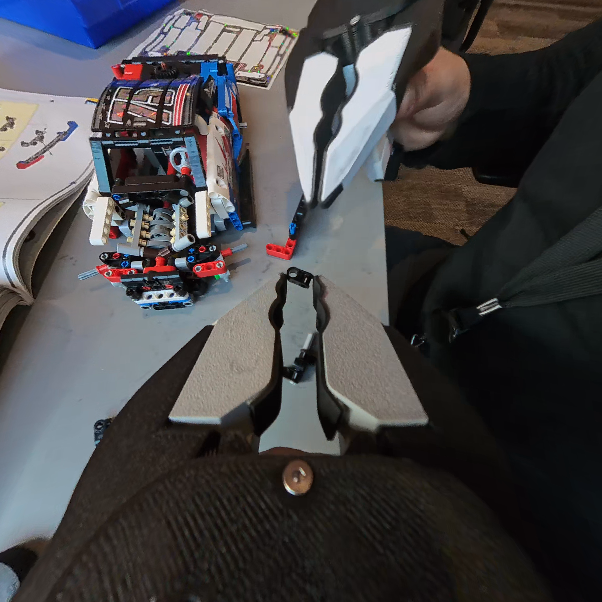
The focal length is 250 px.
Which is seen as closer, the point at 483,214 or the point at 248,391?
the point at 248,391

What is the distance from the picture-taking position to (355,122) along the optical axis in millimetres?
130

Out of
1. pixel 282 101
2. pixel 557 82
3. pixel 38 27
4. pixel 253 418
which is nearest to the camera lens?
pixel 253 418

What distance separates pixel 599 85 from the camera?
178 millimetres

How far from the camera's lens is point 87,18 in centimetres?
31.5

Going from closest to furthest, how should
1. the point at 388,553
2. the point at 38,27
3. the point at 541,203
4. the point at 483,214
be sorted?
the point at 388,553 → the point at 541,203 → the point at 38,27 → the point at 483,214

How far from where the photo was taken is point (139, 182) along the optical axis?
7.35 inches

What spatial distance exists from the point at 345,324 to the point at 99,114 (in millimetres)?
239

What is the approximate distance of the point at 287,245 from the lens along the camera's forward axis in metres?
0.223

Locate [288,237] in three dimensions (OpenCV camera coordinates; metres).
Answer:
(-0.011, -0.059, 0.234)

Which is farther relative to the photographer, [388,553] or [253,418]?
[253,418]

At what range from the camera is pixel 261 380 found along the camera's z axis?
0.243 feet

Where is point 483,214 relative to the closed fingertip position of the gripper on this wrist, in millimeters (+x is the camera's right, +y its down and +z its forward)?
(843, -381, 1011)

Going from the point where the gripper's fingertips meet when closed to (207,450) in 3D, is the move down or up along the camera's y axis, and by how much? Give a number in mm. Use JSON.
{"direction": "down", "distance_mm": 50}

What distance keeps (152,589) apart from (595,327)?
0.686 ft

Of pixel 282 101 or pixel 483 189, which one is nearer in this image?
pixel 282 101

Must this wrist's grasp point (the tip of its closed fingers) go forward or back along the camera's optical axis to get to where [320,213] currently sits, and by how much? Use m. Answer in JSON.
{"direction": "forward", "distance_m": 0.095}

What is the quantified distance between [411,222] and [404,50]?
1109 millimetres

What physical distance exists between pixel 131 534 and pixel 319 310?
8.3cm

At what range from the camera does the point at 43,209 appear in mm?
206

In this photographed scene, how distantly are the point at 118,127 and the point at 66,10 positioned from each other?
305mm

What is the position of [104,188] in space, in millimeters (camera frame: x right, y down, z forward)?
(-147, -84, 189)

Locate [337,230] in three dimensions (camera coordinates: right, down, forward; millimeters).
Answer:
(35, -67, 240)

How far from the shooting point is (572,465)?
134 mm

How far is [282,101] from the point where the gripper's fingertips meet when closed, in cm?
28.5

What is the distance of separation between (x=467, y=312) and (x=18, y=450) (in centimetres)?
32.3

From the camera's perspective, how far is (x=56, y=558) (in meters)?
0.043
